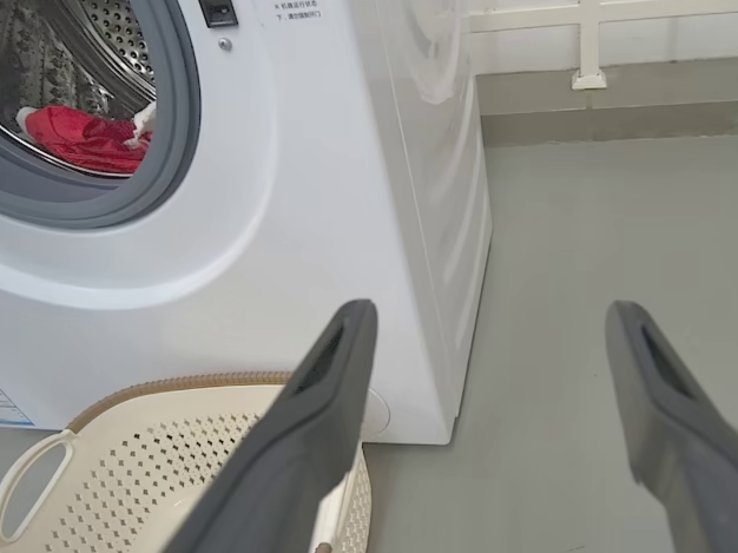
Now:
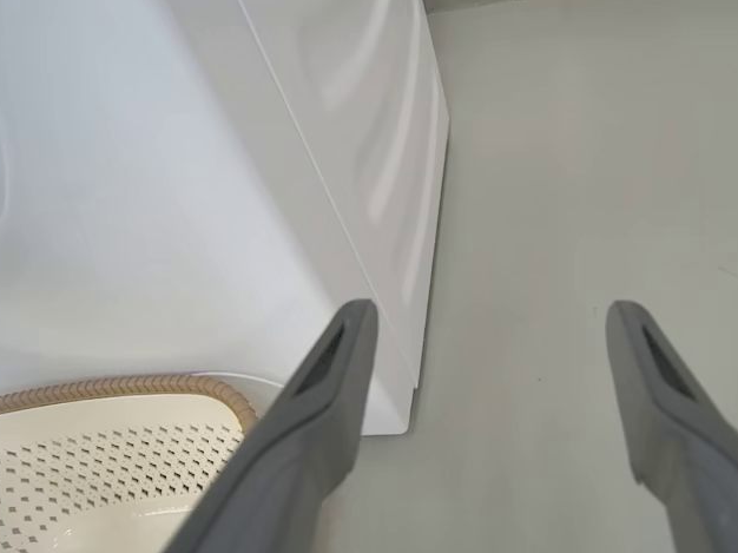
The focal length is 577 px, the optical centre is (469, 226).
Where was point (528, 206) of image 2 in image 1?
[550, 298]
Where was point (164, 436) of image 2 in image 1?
hidden
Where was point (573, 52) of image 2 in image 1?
[594, 186]
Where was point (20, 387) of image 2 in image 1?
[180, 377]
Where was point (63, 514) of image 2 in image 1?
[179, 486]
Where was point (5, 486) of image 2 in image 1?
[149, 453]
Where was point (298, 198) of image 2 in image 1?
[412, 253]
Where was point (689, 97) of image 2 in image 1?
[682, 227]
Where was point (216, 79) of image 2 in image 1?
[390, 179]
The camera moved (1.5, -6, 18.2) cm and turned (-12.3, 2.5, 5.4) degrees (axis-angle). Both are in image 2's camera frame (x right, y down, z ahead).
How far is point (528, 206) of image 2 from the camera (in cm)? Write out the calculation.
Match in image 1: (550, 298)
Lens distortion: small
Corrected for the turn = (550, 298) rotated by (12.3, -2.5, -5.4) degrees = (525, 167)
Parallax in y = 167 - 206 = -39 px
Pixels from centre = 167 - 226 = -59 px
Depth = (focal length × move down - pixels from centre × move ahead) / parallax = (577 × (-6) - (-59) × 18.2) / (-39) = (-3462 - (-1073.8)) / (-39) = -2388.2 / (-39) = 61.2 cm
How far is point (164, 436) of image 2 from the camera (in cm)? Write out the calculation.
Match in image 1: hidden, so can't triangulate
Depth by eye ≈ 40.4 cm
